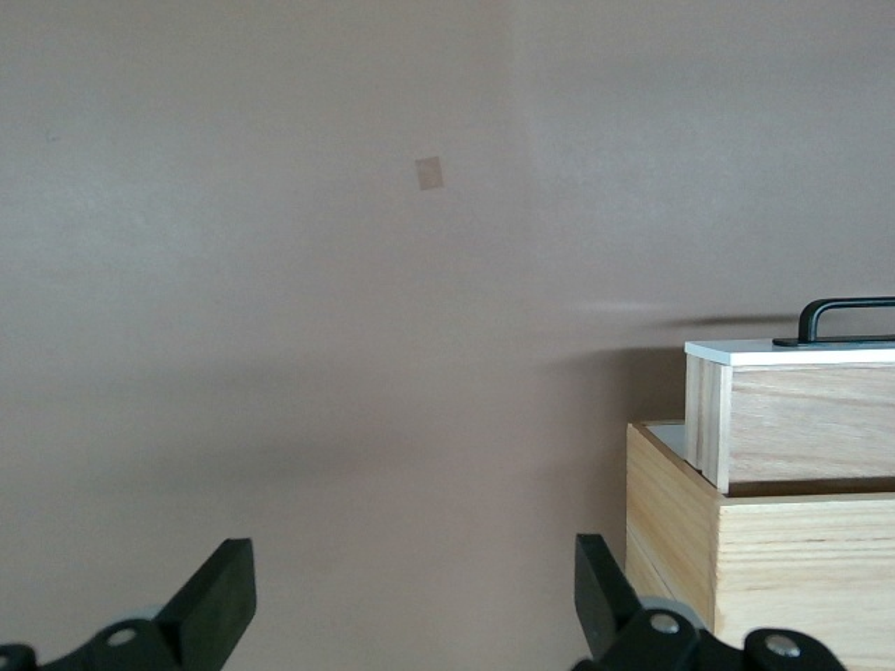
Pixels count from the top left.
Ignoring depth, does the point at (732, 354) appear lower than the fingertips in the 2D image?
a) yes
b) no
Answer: b)
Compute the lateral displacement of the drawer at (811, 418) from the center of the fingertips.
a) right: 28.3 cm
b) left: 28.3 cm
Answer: a)
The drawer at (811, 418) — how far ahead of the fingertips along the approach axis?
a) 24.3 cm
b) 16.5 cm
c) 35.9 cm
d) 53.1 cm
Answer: a)
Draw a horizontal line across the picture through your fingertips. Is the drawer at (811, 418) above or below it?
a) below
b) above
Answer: b)
